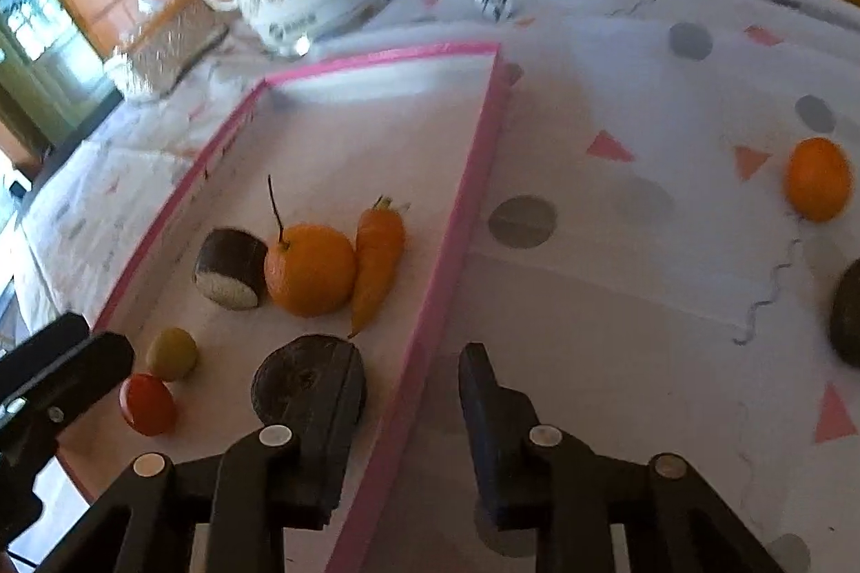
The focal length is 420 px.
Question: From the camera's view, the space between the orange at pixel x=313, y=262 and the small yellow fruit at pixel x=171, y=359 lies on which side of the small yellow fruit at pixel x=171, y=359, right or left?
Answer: right

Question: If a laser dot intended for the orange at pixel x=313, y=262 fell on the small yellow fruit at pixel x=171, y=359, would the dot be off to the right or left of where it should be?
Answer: left

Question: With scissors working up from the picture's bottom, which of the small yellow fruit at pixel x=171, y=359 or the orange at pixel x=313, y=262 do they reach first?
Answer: the small yellow fruit

